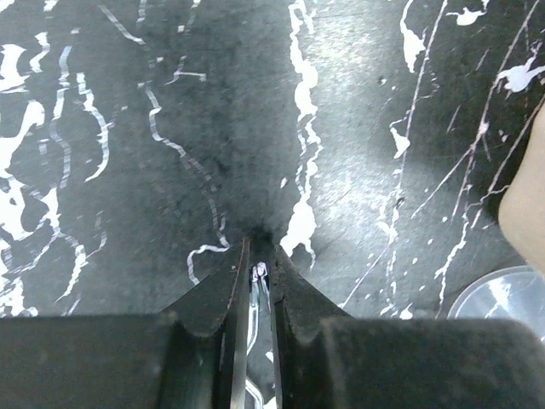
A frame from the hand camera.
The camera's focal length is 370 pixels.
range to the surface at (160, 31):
12.5 cm.
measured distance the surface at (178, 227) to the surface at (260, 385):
9.4 cm.
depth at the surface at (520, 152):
14.4 cm.
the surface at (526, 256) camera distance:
13.3 cm.
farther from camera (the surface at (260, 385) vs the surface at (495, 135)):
The surface at (260, 385).
